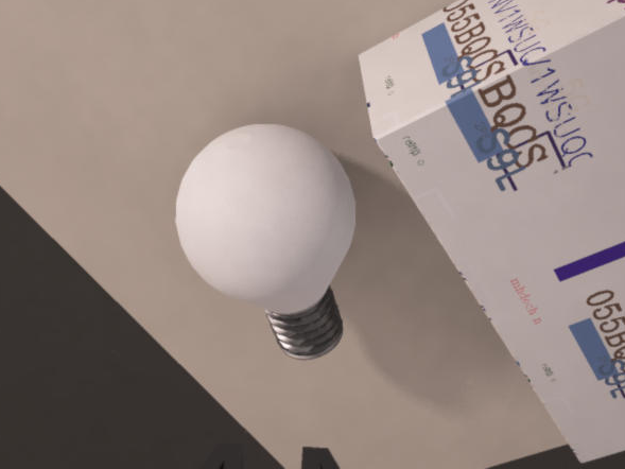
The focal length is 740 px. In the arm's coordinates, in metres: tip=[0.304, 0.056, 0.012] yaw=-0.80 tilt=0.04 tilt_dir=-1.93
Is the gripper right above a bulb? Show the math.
Bulb: at (271, 229)
Spot straight below the gripper: (276, 167)
Gap right in the image ≈ -0.001 m
Gap up in the image ≈ -0.011 m
Image right, in the arm's axes = (cos(yaw), sin(yaw)) = (cos(-0.80), sin(-0.80)) = (0.697, -0.717)
Image up, in the arm's axes = (-sin(yaw), cos(yaw)) = (0.717, 0.697)
Move = gap right · image right + gap up · image up = -0.001 · (0.697, -0.717) + (-0.011) · (0.717, 0.697) = (-0.009, -0.007) m
Target = tip + move = (0.304, 0.056) + (-0.009, -0.007) = (0.295, 0.049) m
Distance to move = √((-0.009)² + (-0.007)²) = 0.011 m
Lined up (within 0.02 m)? 0.011 < 0.02, so yes
